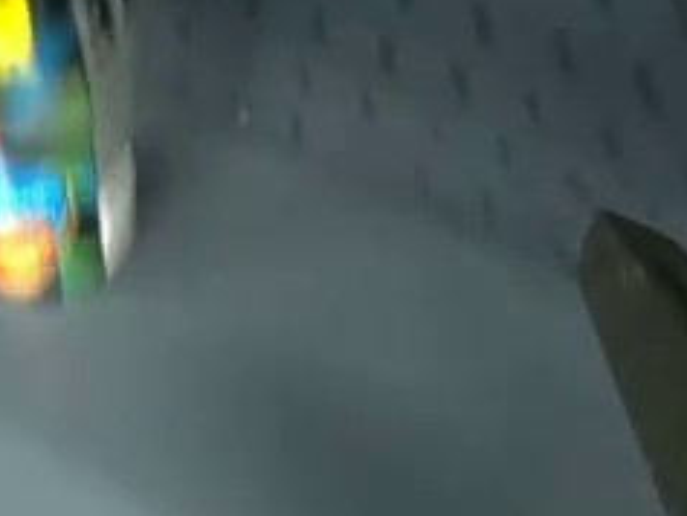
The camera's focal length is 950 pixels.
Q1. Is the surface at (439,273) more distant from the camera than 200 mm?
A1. Yes.

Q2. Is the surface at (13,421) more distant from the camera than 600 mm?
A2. No.

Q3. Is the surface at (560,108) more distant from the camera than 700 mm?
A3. No.

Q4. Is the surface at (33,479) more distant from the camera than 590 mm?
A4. No.

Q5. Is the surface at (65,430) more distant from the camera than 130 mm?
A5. Yes.

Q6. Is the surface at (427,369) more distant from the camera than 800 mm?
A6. No.

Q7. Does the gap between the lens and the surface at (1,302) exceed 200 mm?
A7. Yes.

